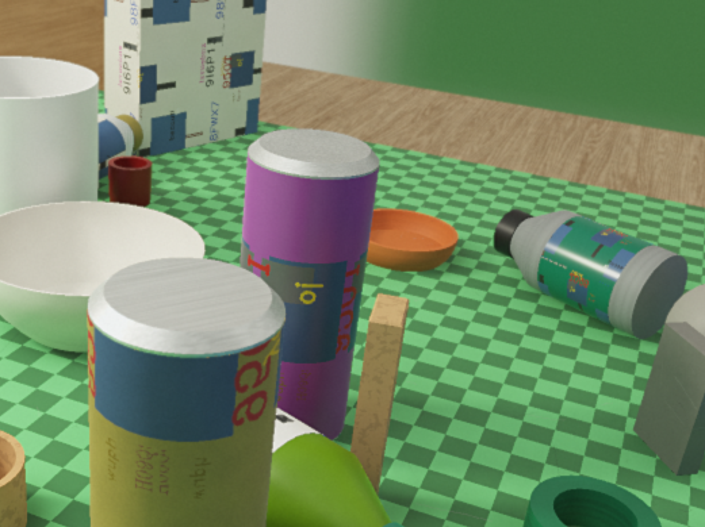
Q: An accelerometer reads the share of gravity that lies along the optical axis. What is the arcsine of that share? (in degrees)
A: 24 degrees
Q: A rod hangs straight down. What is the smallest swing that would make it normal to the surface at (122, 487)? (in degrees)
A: 90 degrees
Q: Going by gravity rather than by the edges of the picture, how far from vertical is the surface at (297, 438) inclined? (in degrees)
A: 86 degrees
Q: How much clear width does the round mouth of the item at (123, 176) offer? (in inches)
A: 1 inch
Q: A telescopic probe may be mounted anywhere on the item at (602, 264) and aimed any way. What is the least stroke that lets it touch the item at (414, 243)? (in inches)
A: 1 inch
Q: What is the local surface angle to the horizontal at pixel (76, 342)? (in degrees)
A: 49 degrees
